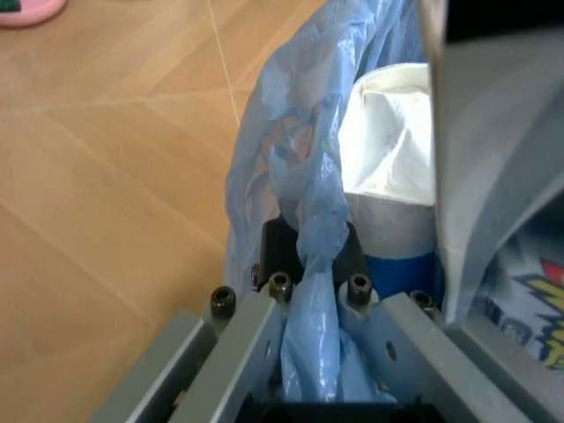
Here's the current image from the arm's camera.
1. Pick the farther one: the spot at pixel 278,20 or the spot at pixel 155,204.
The spot at pixel 278,20
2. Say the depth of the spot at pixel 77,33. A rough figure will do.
Approximately 67 cm
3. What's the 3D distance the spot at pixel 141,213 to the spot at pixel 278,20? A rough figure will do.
Approximately 59 cm
